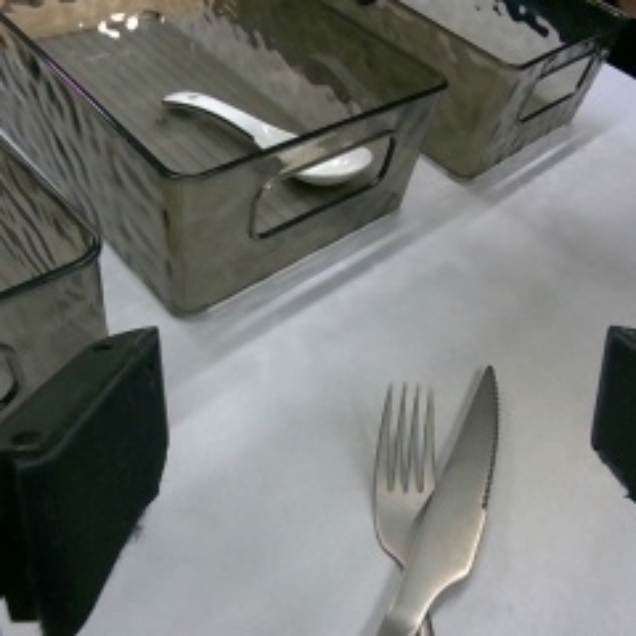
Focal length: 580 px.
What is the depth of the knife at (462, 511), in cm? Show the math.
True size: about 2.0 cm
Opposite edges: (429, 499), (484, 520)
Apparent size = sqrt((484 - 429)^2 + (520 - 499)^2) = 59 px
Distance from the camera = focal length * true size / apparent size = 580 * 2.0 / 59 = 19.7 cm
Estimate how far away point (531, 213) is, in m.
0.348
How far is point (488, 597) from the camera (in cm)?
19.8
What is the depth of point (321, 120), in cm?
34.2
